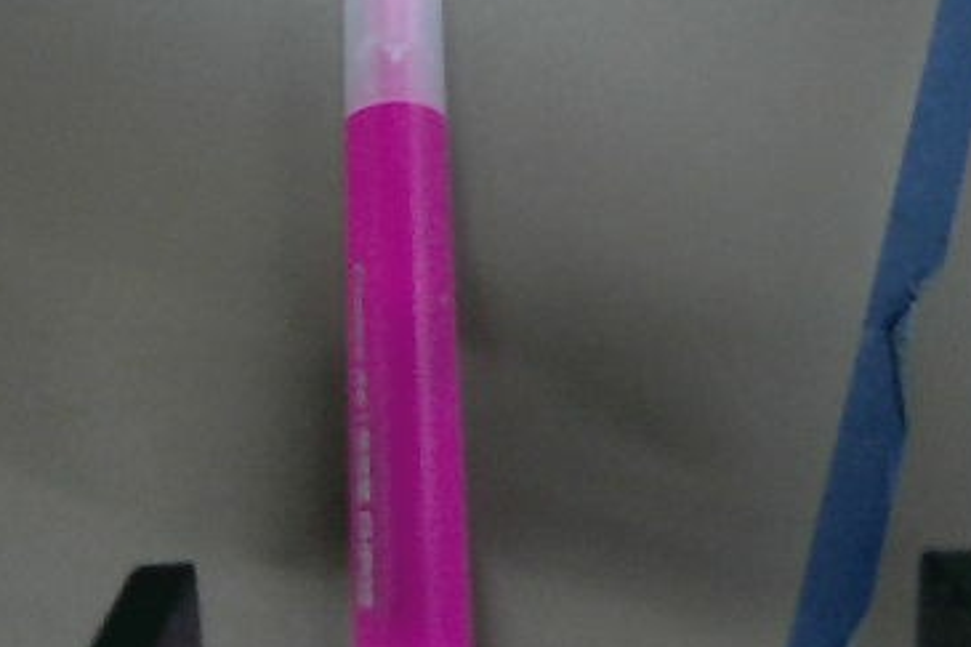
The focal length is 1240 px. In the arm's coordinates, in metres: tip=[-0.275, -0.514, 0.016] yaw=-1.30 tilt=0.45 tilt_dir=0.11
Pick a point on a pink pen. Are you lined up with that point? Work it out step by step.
Pink pen: pixel (405, 416)
Where the gripper would land: (536, 593)
Offset right in the image ≈ -0.018 m
Offset up in the image ≈ 0.024 m
Image right, in the arm's axes = (cos(yaw), sin(yaw)) = (cos(-1.30), sin(-1.30)) = (0.267, -0.964)
Image up, in the arm's axes = (-sin(yaw), cos(yaw)) = (0.964, 0.267)
Move = offset right · image right + offset up · image up = -0.018 · (0.267, -0.964) + 0.024 · (0.964, 0.267) = (0.018, 0.024) m
Target = tip + move = (-0.275, -0.514) + (0.018, 0.024) = (-0.257, -0.490) m
Distance to move = √(0.018² + 0.024²) = 0.030 m
Lined up (within 0.02 m)? 0.030 ≥ 0.02, so no
